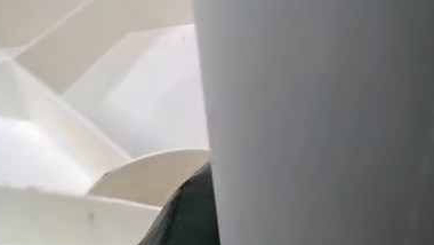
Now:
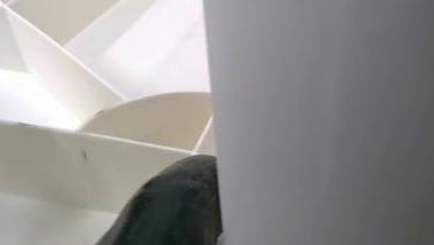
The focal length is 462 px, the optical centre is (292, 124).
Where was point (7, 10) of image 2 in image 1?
[13, 65]
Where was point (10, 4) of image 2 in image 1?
[16, 57]
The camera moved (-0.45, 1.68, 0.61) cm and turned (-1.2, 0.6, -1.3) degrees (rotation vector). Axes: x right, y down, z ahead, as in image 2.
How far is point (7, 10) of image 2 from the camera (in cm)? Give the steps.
In image 1: (13, 65)
Lens distortion: small
Without the rotation = (13, 65) rotated by (1.2, -0.6, 1.3) degrees = (7, 48)
Disparity in y = 48 - 10 = 38 px
Pixels from centre = 48 - 124 = -76 px
Depth = (focal length * move down - pixels from centre * move ahead) / disparity = (462 * 1.68 - (-76) * 0.61) / 38 = (776.16 - (-46.36)) / 38 = 822.52 / 38 = 21.6 cm
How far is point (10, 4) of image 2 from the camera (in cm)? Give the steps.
In image 1: (16, 57)
Lens distortion: small
Without the rotation = (16, 57) rotated by (1.2, -0.6, 1.3) degrees = (10, 40)
Disparity in y = 40 - 4 = 36 px
Pixels from centre = 40 - 124 = -84 px
Depth = (focal length * move down - pixels from centre * move ahead) / disparity = (462 * 1.68 - (-84) * 0.61) / 36 = (776.16 - (-51.24)) / 36 = 827.4 / 36 = 23.0 cm
